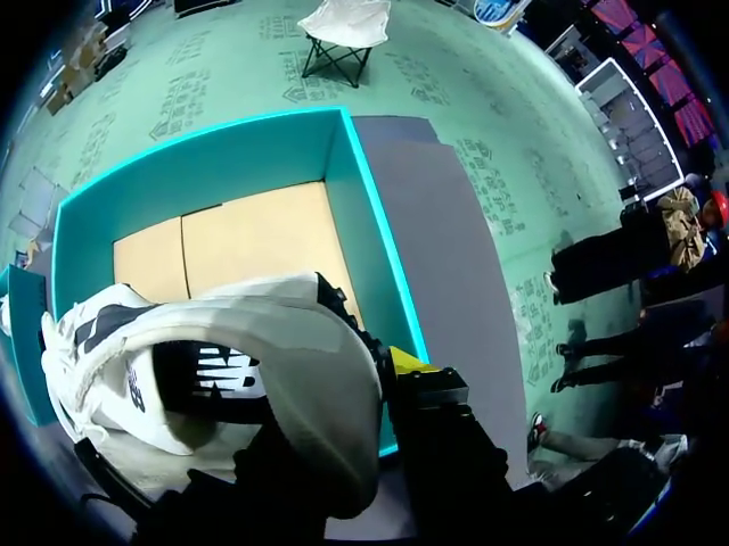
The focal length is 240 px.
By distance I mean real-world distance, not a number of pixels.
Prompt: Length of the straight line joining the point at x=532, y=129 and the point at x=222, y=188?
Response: 305 centimeters.

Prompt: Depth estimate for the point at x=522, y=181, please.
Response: 164 centimeters.

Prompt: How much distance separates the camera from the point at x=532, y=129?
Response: 200 centimeters.

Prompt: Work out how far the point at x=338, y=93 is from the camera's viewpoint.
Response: 134 centimeters.

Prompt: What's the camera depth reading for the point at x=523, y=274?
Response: 141 centimeters.

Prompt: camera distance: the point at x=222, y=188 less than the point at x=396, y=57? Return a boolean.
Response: True

